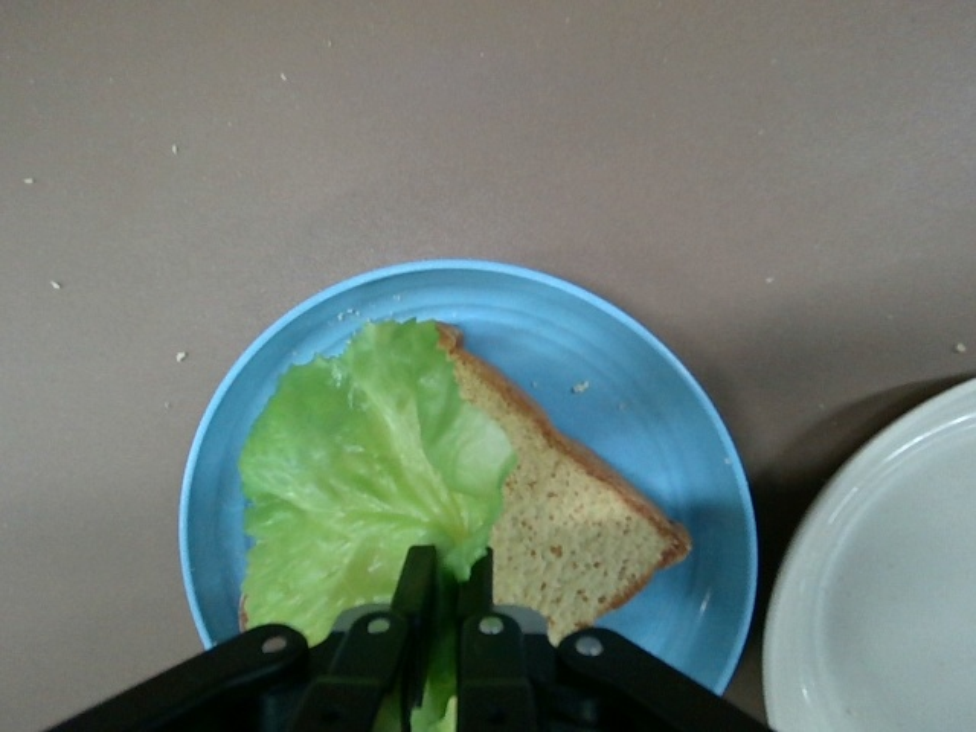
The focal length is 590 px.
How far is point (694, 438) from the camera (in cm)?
19.3
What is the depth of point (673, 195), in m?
0.208
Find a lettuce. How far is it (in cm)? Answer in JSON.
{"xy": [368, 464], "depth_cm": 15.9}
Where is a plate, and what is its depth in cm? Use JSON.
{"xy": [612, 388], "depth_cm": 20.3}
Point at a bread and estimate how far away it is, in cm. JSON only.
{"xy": [581, 540], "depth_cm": 19.8}
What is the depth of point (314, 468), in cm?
16.3
